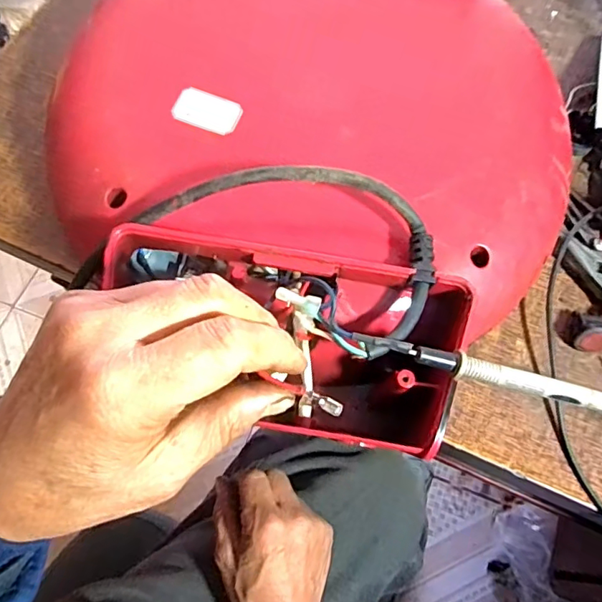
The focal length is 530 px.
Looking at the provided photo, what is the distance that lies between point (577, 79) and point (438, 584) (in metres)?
0.919

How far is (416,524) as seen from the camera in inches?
18.87

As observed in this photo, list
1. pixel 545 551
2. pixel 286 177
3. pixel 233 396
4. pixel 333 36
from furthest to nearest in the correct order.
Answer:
pixel 545 551 → pixel 333 36 → pixel 286 177 → pixel 233 396

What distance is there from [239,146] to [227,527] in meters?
0.294

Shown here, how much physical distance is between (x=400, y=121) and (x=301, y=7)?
11.4 centimetres

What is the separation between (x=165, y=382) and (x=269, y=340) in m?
0.043

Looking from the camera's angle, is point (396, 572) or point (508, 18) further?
point (396, 572)

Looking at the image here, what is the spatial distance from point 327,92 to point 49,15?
25.3 centimetres

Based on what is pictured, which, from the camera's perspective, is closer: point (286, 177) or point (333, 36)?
point (286, 177)

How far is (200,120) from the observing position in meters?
0.298

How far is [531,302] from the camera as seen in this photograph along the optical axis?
0.353 meters

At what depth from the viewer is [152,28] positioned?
32.1 centimetres

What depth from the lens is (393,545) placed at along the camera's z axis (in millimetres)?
458

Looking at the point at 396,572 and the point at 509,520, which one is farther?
the point at 509,520

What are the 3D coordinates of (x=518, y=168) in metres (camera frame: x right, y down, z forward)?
(0.124, -0.077, 0.308)

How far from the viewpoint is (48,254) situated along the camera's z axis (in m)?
0.335

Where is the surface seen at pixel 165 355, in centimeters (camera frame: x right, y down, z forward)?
(-4.6, 1.8, 17.6)

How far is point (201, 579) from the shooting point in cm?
43.8

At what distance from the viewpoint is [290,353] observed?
0.205 m

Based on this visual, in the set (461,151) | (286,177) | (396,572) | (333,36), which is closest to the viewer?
(286,177)

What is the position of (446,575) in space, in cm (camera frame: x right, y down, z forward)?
(27.5, 52.4, 101.3)

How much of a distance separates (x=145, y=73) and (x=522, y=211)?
231mm

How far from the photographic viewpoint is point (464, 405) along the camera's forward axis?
0.321 metres
